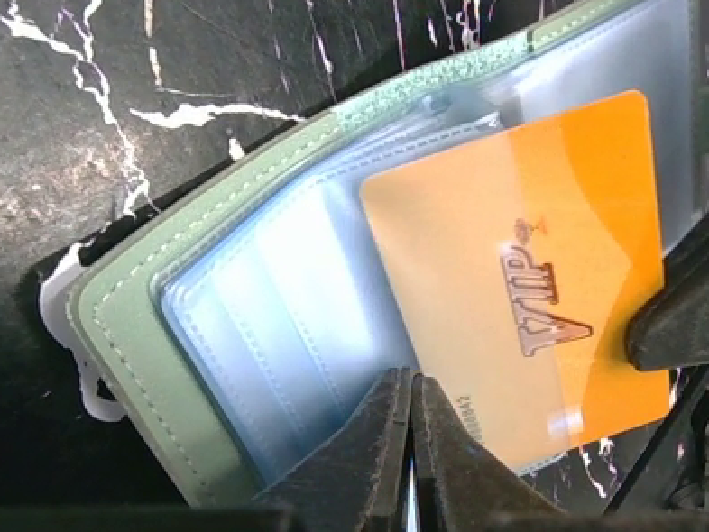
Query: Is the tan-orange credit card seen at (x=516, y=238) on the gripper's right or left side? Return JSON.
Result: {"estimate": "right"}
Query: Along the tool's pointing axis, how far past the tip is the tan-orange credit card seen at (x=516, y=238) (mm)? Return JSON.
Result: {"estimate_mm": 16}
